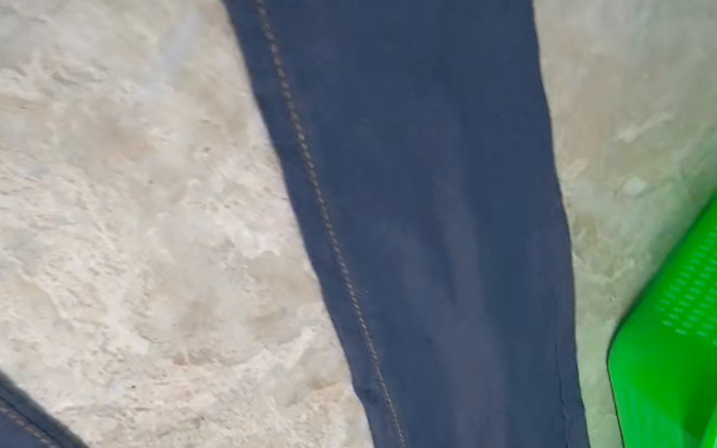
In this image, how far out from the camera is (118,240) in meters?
0.214

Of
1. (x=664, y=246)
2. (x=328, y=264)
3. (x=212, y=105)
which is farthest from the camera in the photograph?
(x=664, y=246)

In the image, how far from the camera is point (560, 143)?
41.7 cm

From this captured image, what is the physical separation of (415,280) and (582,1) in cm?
17.5

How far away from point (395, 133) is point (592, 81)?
0.171m

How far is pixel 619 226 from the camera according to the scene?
1.683 feet

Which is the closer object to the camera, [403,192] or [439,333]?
[403,192]

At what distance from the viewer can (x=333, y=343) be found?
1.047 feet

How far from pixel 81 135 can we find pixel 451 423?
29.9cm

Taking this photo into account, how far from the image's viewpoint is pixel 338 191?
11.33 inches

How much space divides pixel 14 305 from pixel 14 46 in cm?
8.1

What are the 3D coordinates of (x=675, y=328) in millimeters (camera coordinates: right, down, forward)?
(236, 78, 539)

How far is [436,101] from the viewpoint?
0.320m

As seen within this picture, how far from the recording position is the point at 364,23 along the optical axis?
0.891ft

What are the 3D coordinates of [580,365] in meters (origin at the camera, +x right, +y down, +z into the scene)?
(0.172, 0.110, 0.546)

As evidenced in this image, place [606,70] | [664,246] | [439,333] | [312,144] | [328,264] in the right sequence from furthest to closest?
1. [664,246]
2. [606,70]
3. [439,333]
4. [328,264]
5. [312,144]

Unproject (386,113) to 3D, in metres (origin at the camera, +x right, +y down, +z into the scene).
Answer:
(0.010, -0.047, 0.296)

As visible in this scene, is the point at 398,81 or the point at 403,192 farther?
the point at 403,192

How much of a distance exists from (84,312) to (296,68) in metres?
0.123

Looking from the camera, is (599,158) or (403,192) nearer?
(403,192)

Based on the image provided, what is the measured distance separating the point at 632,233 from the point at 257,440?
0.357 metres

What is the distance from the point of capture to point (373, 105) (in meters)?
0.289

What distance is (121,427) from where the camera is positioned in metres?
0.237
